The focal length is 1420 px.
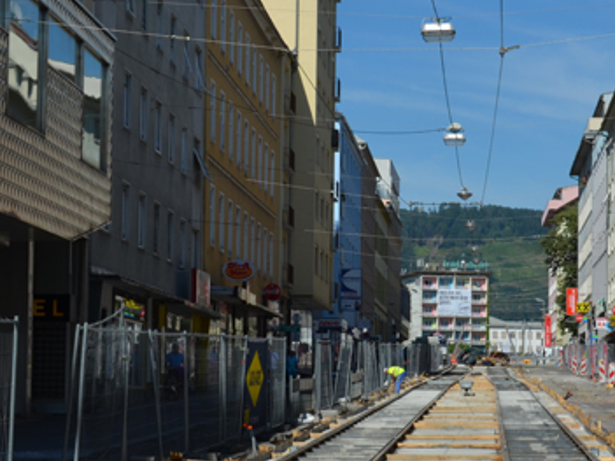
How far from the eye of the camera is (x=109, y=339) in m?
16.0

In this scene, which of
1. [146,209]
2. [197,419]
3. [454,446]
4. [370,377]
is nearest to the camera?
[197,419]

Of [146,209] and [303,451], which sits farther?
[146,209]

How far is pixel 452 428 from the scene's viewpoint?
33186mm

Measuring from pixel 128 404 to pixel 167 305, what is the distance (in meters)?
29.5

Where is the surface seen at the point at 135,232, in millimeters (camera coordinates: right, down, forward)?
(-4713, 58, 39940)

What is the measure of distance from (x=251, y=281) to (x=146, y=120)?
19.7 m

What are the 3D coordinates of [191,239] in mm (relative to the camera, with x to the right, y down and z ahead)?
(-3863, 305, 48457)

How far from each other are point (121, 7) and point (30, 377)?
12598 millimetres

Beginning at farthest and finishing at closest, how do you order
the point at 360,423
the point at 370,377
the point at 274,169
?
1. the point at 274,169
2. the point at 370,377
3. the point at 360,423

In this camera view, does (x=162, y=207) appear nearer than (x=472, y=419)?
No

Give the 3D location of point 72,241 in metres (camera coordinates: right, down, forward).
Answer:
(-4.89, 0.23, 30.43)

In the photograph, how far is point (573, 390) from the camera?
199 feet

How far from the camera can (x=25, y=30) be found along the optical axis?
24588mm

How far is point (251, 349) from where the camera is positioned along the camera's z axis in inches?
1011

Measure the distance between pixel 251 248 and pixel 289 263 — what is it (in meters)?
12.4

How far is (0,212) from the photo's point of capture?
24.1 meters

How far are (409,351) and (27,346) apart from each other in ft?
162

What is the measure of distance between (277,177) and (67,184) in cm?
4188

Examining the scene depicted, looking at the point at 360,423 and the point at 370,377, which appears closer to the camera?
the point at 360,423

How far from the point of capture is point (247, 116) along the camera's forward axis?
6013 centimetres

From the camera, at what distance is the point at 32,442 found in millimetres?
18308

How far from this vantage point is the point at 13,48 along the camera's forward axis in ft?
78.5
